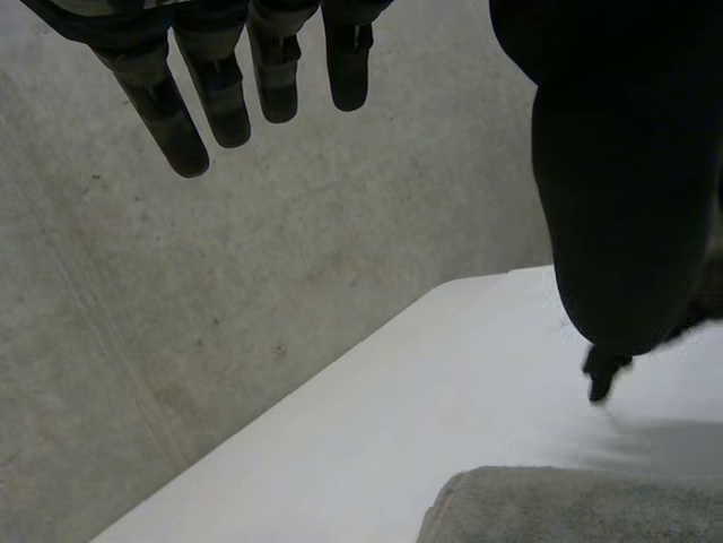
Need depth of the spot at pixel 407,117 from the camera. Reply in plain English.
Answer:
101.8 cm from the camera.
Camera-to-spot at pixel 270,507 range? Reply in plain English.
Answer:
About 46.5 cm from the camera.
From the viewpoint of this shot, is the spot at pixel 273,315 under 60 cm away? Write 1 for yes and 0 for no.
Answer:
0
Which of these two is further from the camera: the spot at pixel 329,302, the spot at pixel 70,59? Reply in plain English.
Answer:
That would be the spot at pixel 329,302.
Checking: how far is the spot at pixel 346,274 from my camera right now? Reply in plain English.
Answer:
Around 86.2 cm.
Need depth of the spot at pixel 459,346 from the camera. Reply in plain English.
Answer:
65.4 cm, roughly.
